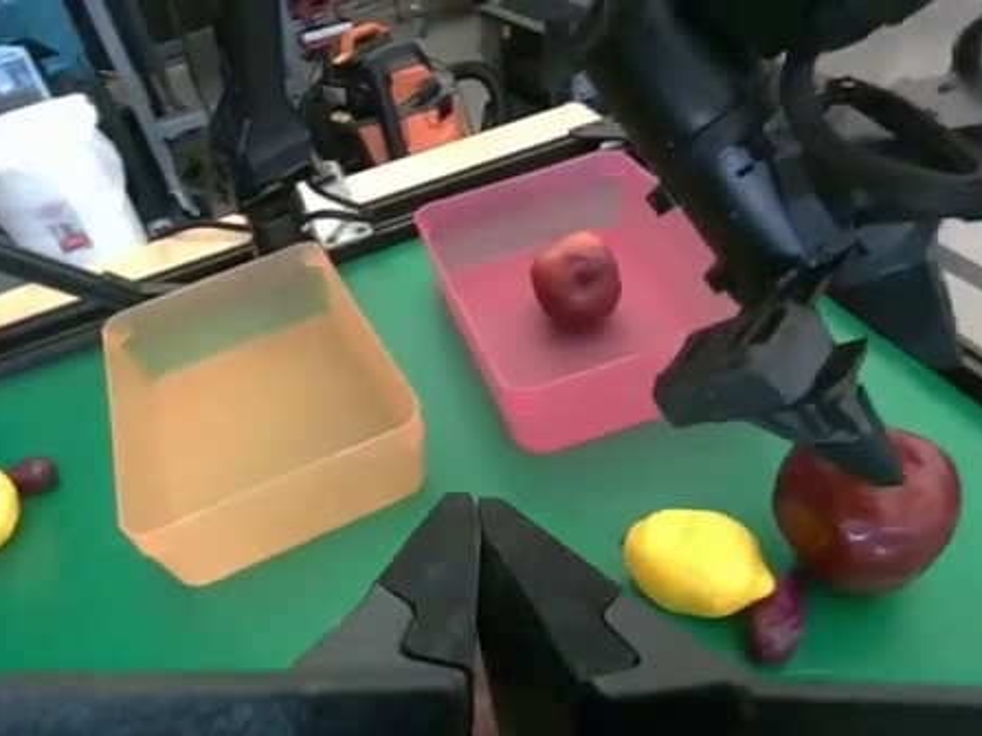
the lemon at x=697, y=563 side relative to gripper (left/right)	Right
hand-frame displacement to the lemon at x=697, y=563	Right 0.125 m / down 0.138 m / forward 0.196 m
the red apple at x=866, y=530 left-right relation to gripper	Right
